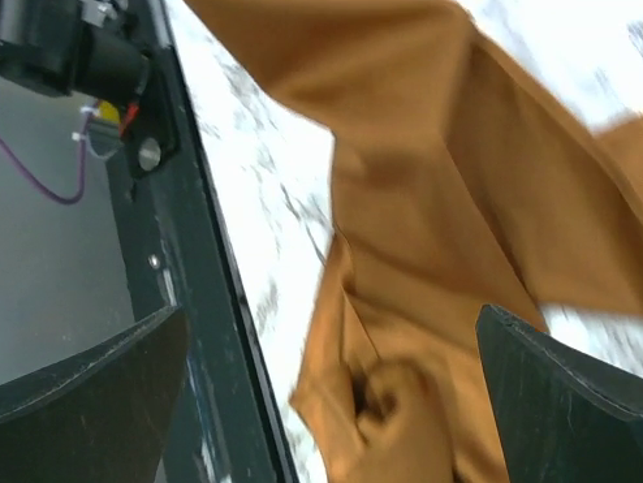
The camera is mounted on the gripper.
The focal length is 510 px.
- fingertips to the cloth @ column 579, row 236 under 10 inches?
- Yes
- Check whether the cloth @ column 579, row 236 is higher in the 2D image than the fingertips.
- Yes
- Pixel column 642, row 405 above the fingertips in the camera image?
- No
